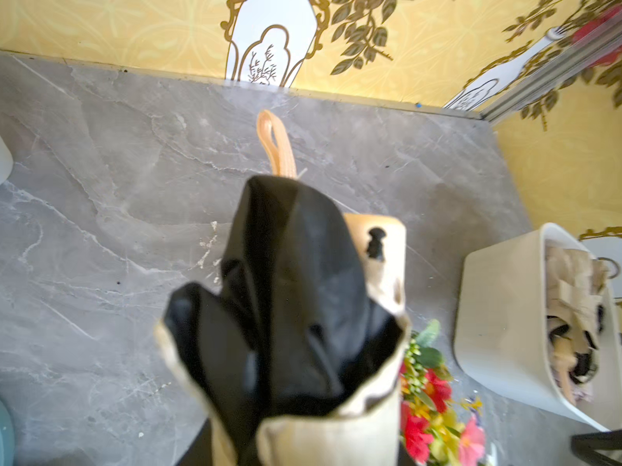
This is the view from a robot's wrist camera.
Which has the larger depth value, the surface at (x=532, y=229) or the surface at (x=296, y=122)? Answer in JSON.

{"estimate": "surface at (x=532, y=229)"}

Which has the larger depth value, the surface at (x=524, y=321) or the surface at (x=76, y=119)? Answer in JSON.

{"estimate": "surface at (x=524, y=321)"}

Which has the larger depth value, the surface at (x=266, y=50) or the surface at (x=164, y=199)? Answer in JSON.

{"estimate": "surface at (x=266, y=50)"}

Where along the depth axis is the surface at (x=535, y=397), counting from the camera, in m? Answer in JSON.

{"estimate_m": 0.360}

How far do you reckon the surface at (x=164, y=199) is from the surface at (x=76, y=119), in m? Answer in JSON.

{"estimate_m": 0.138}

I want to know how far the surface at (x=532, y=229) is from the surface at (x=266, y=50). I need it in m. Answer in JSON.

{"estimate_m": 0.709}

